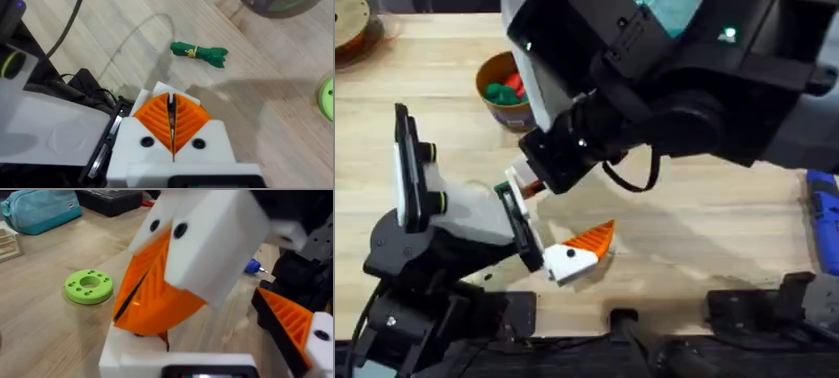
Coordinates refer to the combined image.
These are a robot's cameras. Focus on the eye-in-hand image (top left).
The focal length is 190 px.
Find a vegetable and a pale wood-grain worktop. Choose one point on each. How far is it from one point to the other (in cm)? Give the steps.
Vegetable: pixel (200, 52), depth ≈ 33.7 cm
Pale wood-grain worktop: pixel (260, 120), depth ≈ 33.1 cm
Gap in the image plane ≈ 15.7 cm
Depth gap = 33.7 - 33.1 = 0.6 cm
Distance = √(gap in the image plane² + depth gap²) = √(15.7² + 0.6²) = 15.7 cm
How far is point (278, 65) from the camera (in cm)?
31.9
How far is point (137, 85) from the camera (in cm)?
40.3
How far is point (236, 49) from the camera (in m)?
0.339
